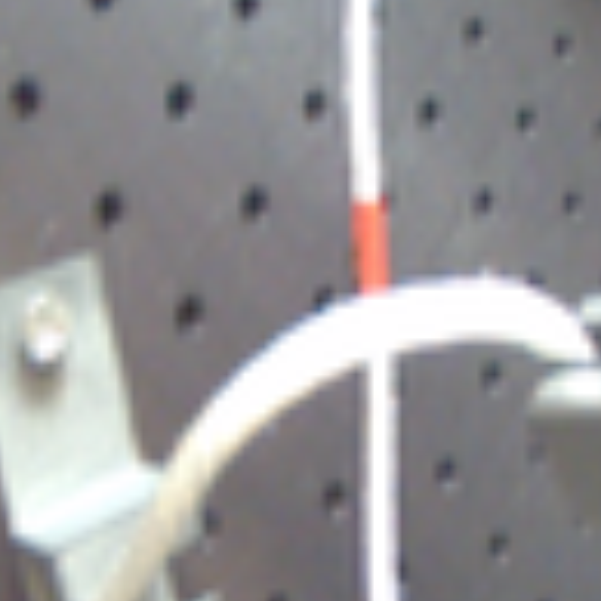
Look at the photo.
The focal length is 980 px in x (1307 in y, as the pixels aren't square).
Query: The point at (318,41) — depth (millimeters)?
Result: Roughly 225 millimeters from the viewpoint.
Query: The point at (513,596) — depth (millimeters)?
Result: Roughly 254 millimeters from the viewpoint.
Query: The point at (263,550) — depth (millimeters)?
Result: Roughly 213 millimeters from the viewpoint.
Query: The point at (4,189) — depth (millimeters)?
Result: Roughly 185 millimeters from the viewpoint.
